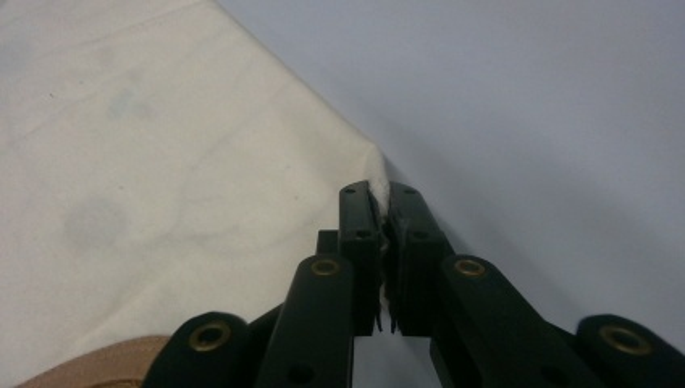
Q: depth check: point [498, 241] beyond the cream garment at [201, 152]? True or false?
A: false
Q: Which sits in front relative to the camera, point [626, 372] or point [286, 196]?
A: Looks like point [626, 372].
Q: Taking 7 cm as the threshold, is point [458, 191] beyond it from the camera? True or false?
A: true
